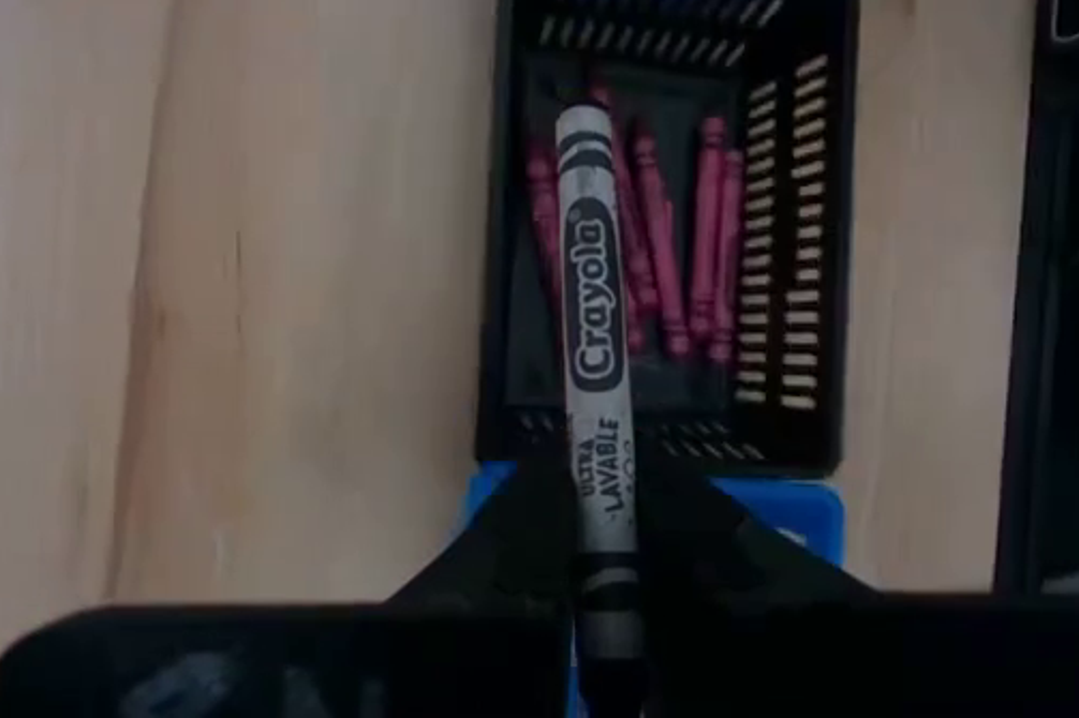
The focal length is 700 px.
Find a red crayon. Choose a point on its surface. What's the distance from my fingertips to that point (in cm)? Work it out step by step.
Where the fingertips would meet: at (594, 461), depth ≈ 11.0 cm
Red crayon: at (651, 183), depth ≈ 25.0 cm
Forward = object depth - fingertip depth = 25.0 - 11.0 = 14.0 cm
Right of the fingertips ≈ 3.3 cm
Down from the fingertips ≈ -7.5 cm
Total distance = √(forward² + right² + down²) = √(14.0² + 3.3² + (-7.5)²) = 16.2 cm
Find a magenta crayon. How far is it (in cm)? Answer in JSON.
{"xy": [732, 181], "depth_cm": 25.6}
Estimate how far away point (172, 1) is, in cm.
22.7
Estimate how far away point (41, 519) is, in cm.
22.1
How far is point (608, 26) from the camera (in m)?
0.23
